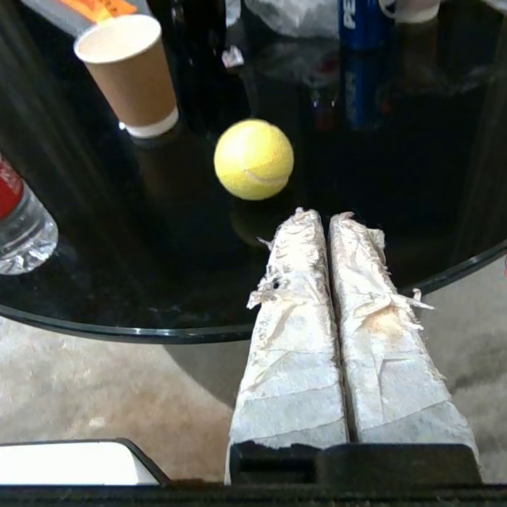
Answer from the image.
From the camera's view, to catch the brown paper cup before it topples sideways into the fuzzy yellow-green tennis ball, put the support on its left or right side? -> Right
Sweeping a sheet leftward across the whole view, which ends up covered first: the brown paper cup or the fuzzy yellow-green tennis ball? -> The fuzzy yellow-green tennis ball
